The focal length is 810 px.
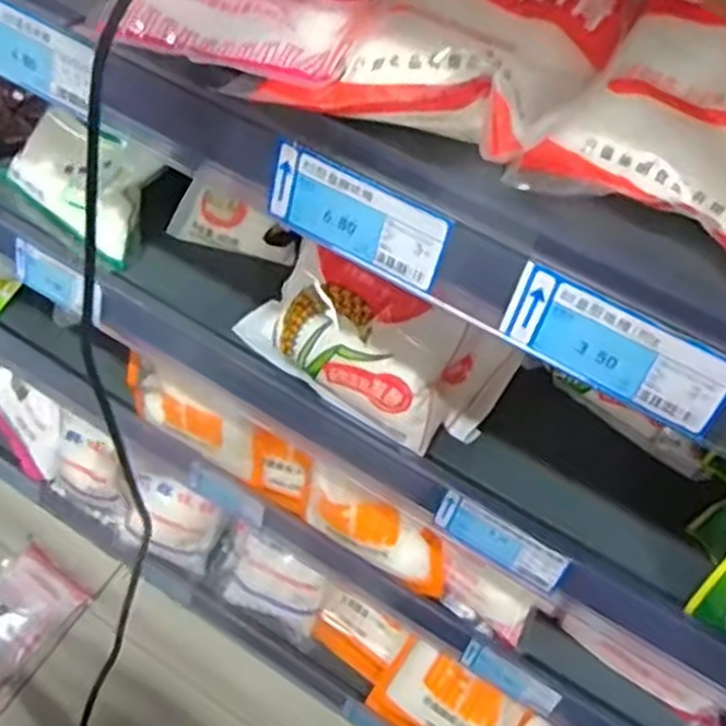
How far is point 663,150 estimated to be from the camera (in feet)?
0.982

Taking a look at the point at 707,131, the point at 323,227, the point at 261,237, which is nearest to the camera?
the point at 707,131

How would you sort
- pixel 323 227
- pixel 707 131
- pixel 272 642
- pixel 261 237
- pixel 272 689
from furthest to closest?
pixel 272 689
pixel 272 642
pixel 261 237
pixel 323 227
pixel 707 131

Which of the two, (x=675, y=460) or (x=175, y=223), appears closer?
(x=675, y=460)

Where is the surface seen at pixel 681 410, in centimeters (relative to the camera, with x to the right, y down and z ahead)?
(12.2, 1.8, 31.1)

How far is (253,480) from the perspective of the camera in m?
0.726

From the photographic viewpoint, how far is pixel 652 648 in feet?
2.120

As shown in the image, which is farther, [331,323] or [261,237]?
[261,237]

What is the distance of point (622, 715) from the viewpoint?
66.0cm

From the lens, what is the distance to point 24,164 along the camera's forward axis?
585mm

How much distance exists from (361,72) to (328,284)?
0.663 ft

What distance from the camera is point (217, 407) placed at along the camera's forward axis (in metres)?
0.702

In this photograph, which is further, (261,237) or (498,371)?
(261,237)

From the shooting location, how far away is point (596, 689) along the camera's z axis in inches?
26.10

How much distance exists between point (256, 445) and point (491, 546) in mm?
269

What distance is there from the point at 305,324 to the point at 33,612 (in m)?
0.774

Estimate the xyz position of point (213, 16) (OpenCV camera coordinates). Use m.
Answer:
(-0.062, -0.144, 0.332)

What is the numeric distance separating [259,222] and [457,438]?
0.204 m

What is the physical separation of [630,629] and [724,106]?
47.4 cm

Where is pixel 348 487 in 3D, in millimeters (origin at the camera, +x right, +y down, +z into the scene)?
(-11, 96, 642)

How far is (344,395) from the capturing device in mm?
504

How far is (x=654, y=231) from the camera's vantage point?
0.306 m

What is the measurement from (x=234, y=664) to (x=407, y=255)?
832 millimetres
